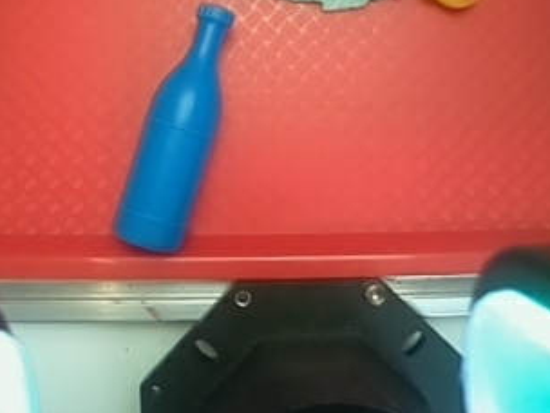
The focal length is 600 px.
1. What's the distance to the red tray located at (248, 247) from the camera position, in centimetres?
27.3 cm
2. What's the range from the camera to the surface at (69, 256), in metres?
0.265 m
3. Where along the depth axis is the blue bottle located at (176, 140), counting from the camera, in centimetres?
25.1 cm
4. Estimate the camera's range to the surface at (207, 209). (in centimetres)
28.1 cm
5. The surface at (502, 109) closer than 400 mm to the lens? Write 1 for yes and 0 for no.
1
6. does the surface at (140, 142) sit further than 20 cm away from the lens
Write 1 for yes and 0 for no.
1
